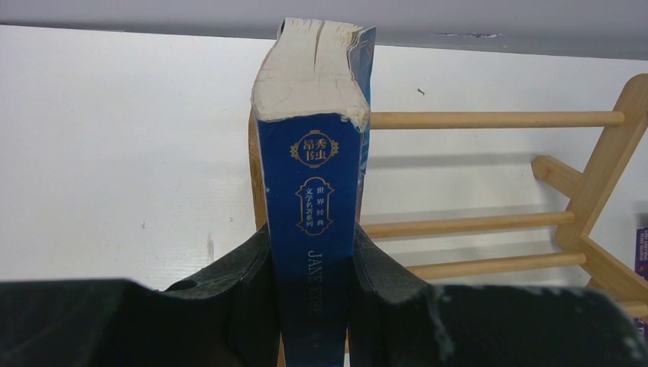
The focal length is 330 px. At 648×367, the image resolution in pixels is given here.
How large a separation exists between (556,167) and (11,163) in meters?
0.61

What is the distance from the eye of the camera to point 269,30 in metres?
0.44

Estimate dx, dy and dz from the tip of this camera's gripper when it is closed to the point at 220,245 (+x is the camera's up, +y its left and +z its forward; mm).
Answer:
(-46, 111, 206)

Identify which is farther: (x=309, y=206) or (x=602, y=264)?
(x=602, y=264)

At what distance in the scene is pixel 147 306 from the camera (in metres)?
0.04

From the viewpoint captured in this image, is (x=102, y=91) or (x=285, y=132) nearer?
(x=285, y=132)

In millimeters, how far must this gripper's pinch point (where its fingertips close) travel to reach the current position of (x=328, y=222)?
59

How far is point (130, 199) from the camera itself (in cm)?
35.6

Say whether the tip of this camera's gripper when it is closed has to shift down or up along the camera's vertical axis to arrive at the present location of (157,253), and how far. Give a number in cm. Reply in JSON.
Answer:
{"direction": "down", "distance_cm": 5.3}

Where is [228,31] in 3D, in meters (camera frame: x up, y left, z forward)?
(0.206, 0.132, 0.436)

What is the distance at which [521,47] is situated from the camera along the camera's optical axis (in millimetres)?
490

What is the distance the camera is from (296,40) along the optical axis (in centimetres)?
9.7

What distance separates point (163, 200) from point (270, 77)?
327 mm

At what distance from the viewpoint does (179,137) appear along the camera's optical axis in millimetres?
381

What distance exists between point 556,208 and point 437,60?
0.815ft

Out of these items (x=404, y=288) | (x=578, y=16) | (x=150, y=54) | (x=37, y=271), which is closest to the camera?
(x=404, y=288)

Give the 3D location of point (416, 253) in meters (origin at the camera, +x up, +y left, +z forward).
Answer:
(-0.075, -0.101, 0.378)

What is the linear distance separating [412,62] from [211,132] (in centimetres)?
28.0

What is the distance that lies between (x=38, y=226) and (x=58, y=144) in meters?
0.09

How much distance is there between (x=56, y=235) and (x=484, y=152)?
0.50 m

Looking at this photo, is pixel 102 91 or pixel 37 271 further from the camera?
pixel 102 91

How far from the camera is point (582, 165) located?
0.44 meters

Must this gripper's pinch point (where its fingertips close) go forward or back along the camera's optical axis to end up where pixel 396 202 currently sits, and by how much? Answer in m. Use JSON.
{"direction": "forward", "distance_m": 0.242}

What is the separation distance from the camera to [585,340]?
0.03m

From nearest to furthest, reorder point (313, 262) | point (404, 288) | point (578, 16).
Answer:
point (404, 288)
point (313, 262)
point (578, 16)

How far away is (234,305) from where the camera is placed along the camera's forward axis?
0.06 m

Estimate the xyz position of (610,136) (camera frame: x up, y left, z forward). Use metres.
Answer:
(0.050, -0.277, 0.321)
